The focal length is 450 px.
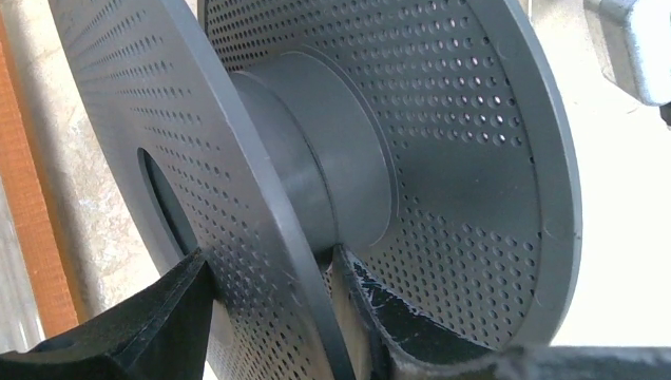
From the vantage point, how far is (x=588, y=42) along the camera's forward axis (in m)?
0.30

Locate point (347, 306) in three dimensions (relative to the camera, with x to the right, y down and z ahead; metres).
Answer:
(0.002, 0.025, 0.100)

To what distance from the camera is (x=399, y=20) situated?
0.389ft

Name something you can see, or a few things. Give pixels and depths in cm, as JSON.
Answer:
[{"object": "grey spool", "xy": [437, 79], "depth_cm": 11.7}]

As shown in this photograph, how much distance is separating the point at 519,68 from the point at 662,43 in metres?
0.07

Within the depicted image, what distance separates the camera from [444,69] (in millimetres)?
114

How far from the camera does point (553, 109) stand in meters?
0.10

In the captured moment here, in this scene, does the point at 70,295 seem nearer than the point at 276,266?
No

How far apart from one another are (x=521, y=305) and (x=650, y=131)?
0.797 feet

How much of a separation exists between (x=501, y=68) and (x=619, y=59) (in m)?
0.07

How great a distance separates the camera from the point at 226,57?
7.54 inches

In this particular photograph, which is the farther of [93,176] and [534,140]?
[93,176]

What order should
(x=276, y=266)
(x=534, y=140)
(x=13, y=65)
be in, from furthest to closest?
(x=13, y=65)
(x=534, y=140)
(x=276, y=266)

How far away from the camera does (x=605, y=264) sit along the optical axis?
11.79 inches

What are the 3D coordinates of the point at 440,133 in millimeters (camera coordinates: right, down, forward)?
(28, -15, 125)

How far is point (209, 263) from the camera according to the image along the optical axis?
11.4 centimetres

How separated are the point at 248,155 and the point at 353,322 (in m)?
0.04

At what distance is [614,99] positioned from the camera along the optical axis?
0.30 metres
